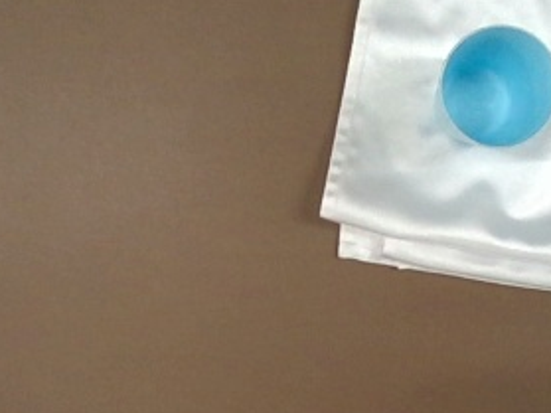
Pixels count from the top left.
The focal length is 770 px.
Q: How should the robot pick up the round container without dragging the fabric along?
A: Grip its rim and lift straight up
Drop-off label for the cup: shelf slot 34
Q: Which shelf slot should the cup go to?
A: Slot 34
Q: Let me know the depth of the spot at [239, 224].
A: 58.2cm
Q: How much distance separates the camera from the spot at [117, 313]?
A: 58.9cm
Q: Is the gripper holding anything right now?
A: No, nothing visible
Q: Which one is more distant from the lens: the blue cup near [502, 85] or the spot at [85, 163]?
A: The spot at [85, 163]
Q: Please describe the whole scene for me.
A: A brown surface fills most of the view and is bare on the left. At the upper right lies a folded, shiny white cloth, with a round blue cup resting on it.
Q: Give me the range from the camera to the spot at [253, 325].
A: 58.1cm
